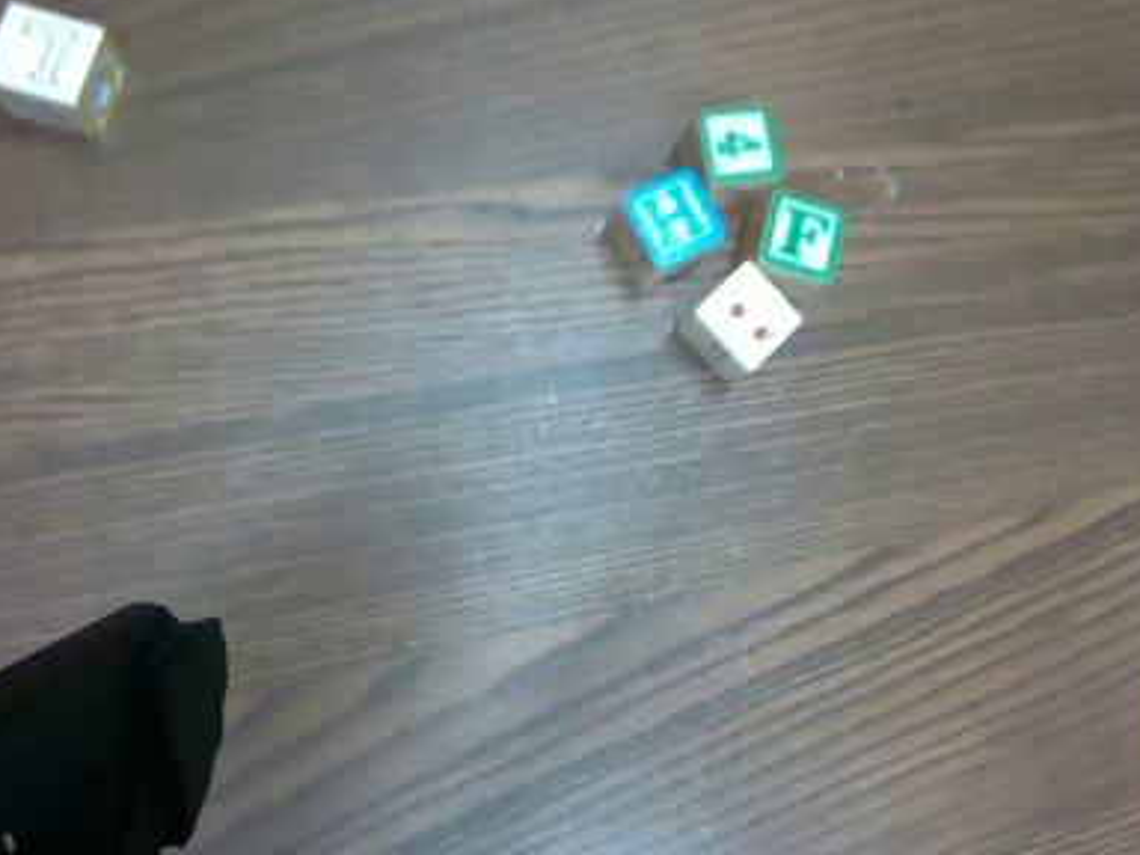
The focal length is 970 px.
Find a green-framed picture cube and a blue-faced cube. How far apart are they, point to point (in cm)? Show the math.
Green-framed picture cube: at (794, 227), depth ≈ 36.2 cm
Blue-faced cube: at (669, 227), depth ≈ 35.0 cm
Gap across the image ≈ 4.7 cm
Depth gap = 36.2 − 35.0 = 1.2 cm
Straight-line distance = √(gap across the image² + depth gap²) = √(4.7² + 1.2²) = 4.9 cm
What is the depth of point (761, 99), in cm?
40.4
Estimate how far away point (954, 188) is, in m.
0.417
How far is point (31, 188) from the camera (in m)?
0.331
